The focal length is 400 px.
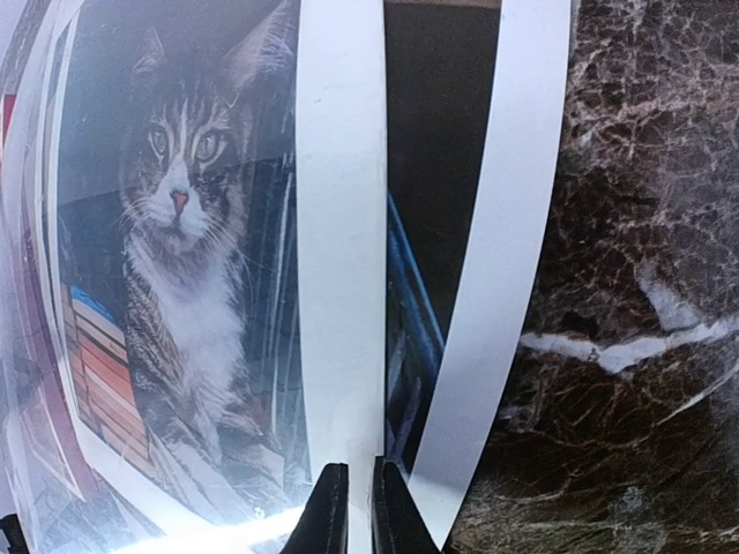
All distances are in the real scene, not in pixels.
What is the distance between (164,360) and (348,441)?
9.5 centimetres

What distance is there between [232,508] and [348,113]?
16.3 centimetres

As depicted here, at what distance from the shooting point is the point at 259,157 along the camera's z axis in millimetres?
109

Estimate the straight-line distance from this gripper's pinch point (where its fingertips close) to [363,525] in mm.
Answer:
32

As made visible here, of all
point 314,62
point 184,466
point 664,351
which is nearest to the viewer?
point 664,351

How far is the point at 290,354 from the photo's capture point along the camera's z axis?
0.374 feet

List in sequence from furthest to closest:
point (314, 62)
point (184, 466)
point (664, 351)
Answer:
point (184, 466) → point (314, 62) → point (664, 351)

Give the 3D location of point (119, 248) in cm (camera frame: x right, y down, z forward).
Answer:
(-11.4, -1.4, 16.4)

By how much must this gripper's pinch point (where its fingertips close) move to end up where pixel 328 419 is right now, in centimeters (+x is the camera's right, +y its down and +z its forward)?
(-0.9, -1.1, 1.7)

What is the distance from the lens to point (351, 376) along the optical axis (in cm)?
10.4

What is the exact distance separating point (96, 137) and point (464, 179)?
0.636 feet

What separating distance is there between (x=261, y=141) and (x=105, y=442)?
24.7cm

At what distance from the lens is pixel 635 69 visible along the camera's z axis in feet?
0.204

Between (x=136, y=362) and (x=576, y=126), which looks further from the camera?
(x=136, y=362)

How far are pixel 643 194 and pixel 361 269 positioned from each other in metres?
0.068

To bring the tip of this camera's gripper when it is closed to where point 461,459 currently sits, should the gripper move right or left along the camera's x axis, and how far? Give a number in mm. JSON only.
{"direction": "right", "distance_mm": 26}

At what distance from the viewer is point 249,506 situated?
5.57 inches

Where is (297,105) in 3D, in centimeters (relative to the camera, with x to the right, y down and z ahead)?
(-1.7, -4.7, 10.0)

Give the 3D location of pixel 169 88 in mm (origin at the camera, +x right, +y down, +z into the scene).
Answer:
(-74, -74, 130)

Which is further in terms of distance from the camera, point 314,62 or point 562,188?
point 314,62

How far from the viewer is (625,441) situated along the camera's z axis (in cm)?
7.4

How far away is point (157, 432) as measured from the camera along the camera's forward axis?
0.172 meters

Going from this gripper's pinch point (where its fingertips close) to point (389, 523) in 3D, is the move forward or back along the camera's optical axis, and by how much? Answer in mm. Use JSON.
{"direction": "back", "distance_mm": 27}

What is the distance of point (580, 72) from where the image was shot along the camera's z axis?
6.9 centimetres

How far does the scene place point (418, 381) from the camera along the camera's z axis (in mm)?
94

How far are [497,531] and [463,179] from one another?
9.8cm

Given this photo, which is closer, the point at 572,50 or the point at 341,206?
the point at 572,50
